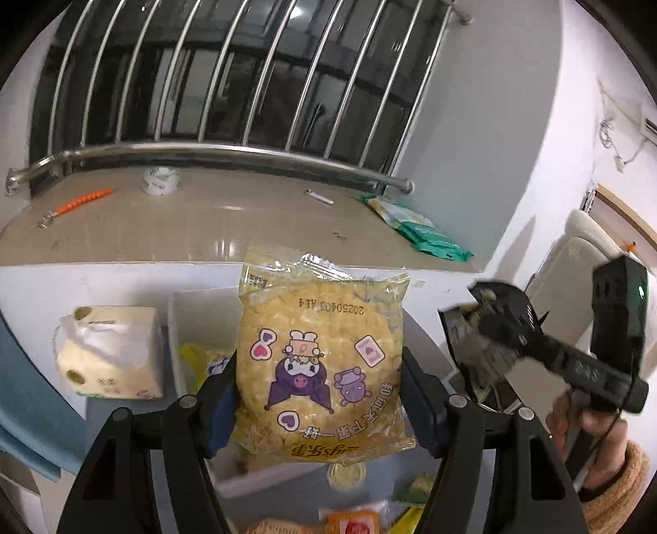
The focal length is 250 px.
Is there a green packet in this image? Write 1 for yes and 0 for no. 1
is there a chip bag here
Write 1 for yes and 0 for no. 1
Point to a tissue pack, then give the depth in centimeters. (111,353), 18.1 cm
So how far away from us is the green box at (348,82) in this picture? The camera can't see the green box from here.
Say the depth of the white box at (189,321). It's 26.7 cm away.
